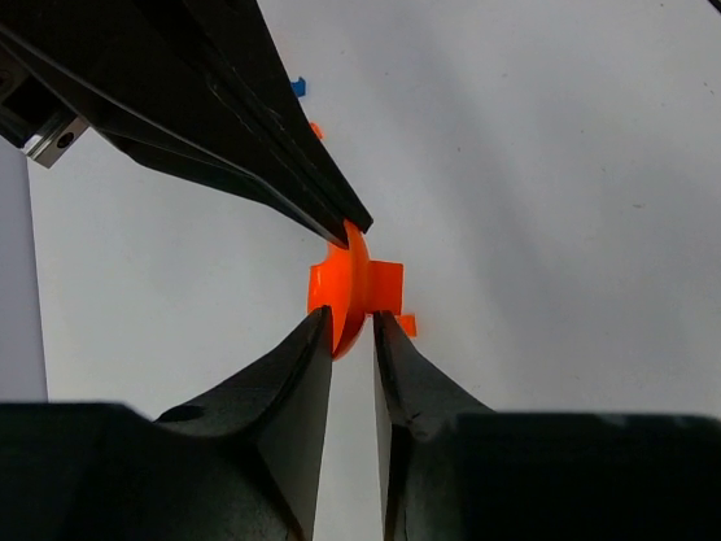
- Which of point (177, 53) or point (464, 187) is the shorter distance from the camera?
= point (177, 53)
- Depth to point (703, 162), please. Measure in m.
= 0.317
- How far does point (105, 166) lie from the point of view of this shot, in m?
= 0.592
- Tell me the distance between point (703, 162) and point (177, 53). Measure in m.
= 0.335
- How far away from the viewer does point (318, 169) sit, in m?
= 0.138
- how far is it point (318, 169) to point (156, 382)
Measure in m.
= 0.411
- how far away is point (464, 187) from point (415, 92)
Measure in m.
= 0.100
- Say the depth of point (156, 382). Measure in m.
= 0.482
